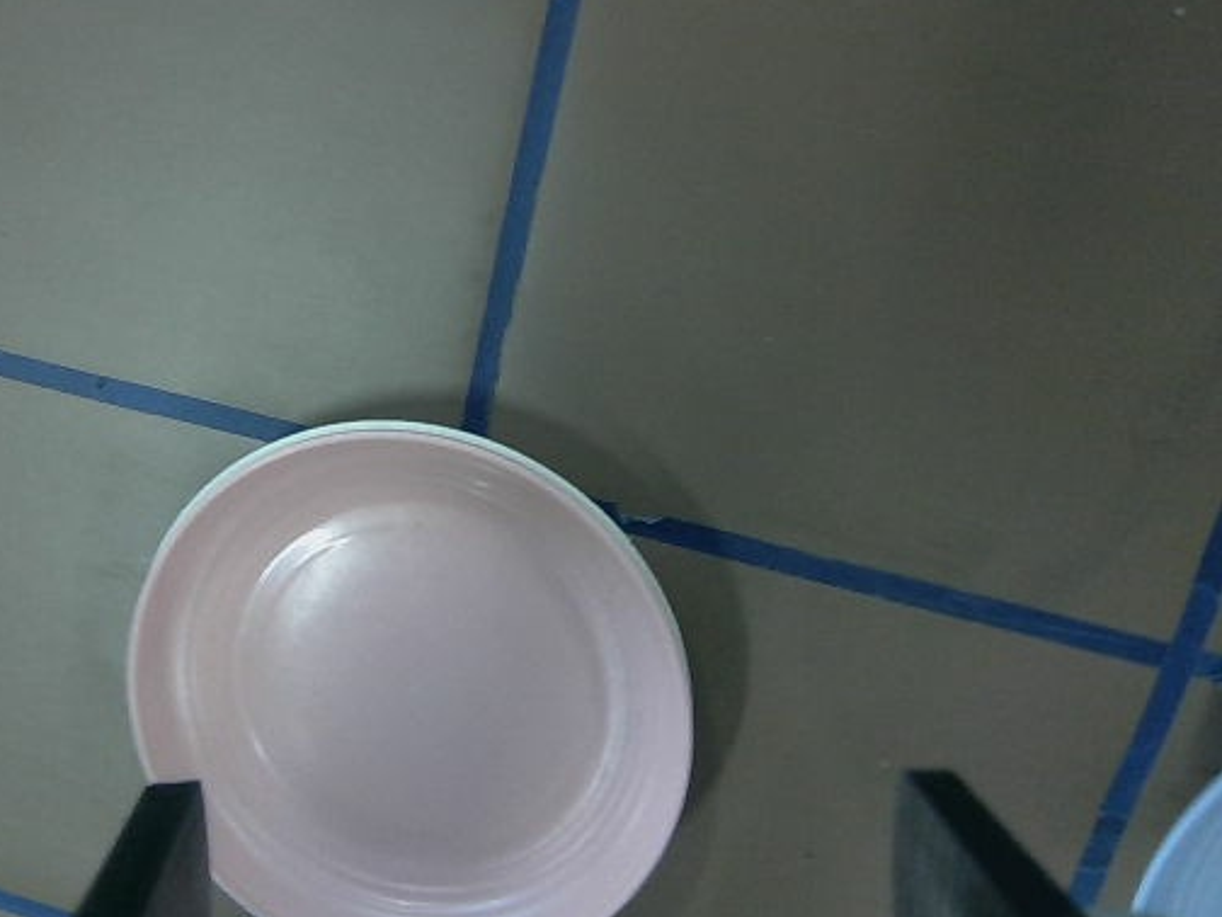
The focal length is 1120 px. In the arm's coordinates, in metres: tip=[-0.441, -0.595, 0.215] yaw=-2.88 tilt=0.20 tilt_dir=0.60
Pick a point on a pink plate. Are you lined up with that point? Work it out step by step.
Pink plate: pixel (408, 656)
Going straight down, the gripper lands at: (621, 442)
Error right in the picture: about -0.077 m
Error up in the picture: about -0.082 m
Picture right, in the arm's axes = (cos(yaw), sin(yaw)) = (cos(-2.88), sin(-2.88)) = (-0.966, -0.259)
Picture up, in the arm's axes = (-sin(yaw), cos(yaw)) = (0.259, -0.966)
Move = error right * picture right + error up * picture up = -0.077 * (-0.966, -0.259) + (-0.082) * (0.259, -0.966) = (0.053, 0.099) m
Target = tip + move = (-0.441, -0.595) + (0.053, 0.099) = (-0.388, -0.496) m
Distance to move = sqrt(0.053^2 + 0.099^2) = 0.112 m
Lined up (within 0.02 m)? 0.112 >= 0.02, so no
